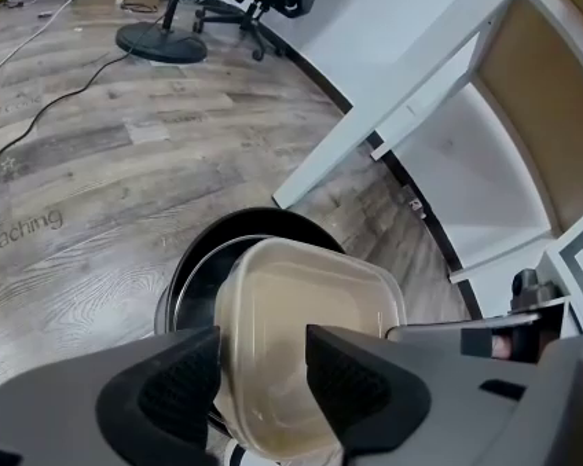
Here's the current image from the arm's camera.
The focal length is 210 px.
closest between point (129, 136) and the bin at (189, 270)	The bin at (189, 270).
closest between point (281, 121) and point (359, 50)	Point (281, 121).
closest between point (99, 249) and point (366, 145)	Point (99, 249).
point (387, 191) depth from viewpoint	118.4 cm.
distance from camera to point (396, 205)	118.0 cm.
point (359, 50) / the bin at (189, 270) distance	177.2 cm.
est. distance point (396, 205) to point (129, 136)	128.1 cm.
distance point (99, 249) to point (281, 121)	82.4 cm.
